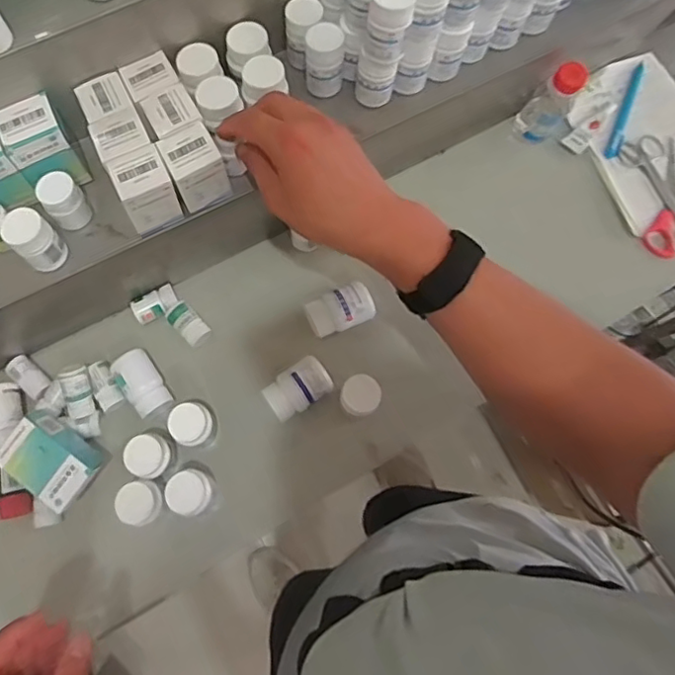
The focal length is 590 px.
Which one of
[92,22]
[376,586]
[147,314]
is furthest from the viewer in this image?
[147,314]

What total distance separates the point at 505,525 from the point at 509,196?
35.6cm

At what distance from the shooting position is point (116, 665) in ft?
4.76

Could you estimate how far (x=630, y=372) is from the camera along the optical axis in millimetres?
424

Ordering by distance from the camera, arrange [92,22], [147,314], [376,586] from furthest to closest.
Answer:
[147,314]
[376,586]
[92,22]

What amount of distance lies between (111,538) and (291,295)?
282 mm

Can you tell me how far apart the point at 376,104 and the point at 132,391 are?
0.35 meters

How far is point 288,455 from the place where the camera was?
23.02 inches

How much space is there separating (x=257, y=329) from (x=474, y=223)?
30.9cm

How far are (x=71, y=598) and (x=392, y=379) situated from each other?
3.502ft

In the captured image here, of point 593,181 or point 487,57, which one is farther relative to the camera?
point 593,181

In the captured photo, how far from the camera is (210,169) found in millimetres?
434

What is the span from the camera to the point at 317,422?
0.58m

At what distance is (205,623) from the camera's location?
4.900ft

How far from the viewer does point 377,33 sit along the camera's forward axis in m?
0.43

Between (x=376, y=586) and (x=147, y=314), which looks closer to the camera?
(x=376, y=586)

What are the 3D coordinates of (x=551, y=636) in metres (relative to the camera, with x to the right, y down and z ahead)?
(0.103, 0.146, 0.333)

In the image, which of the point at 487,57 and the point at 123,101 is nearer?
the point at 123,101

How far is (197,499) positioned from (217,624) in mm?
1140

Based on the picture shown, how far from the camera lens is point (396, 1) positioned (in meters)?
0.41

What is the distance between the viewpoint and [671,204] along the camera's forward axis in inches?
25.72

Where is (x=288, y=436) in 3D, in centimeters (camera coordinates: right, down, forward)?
(-5.1, 9.3, 58.4)

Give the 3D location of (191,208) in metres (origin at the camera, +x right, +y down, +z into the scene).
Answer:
(-0.123, -0.109, 0.471)
